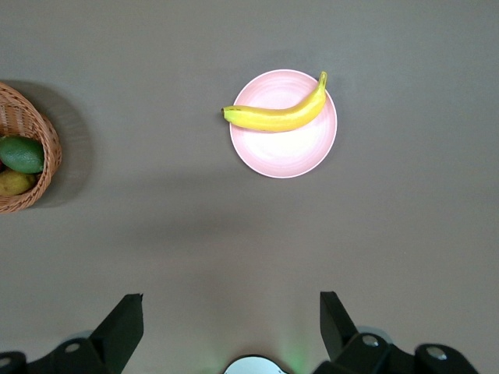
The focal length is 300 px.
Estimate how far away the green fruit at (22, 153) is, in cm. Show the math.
True size ≈ 6.4 cm
Endpoints: (22, 136), (22, 172)
Size in pixels = 172 - 136 = 36 px
Distance from the camera = focal length * true size / size in pixels = 300 * 6.4 / 36 = 53.3 cm
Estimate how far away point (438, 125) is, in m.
0.571
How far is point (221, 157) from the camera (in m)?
0.598
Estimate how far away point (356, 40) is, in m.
0.543
